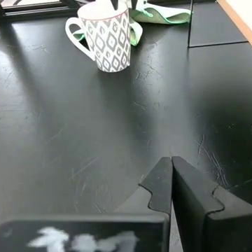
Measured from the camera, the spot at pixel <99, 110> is 37 cm away.
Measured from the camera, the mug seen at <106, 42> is 38 cm away.
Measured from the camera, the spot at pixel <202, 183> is 7 cm away.
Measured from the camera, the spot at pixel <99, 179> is 28 cm away.
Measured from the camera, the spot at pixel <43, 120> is 37 cm away.
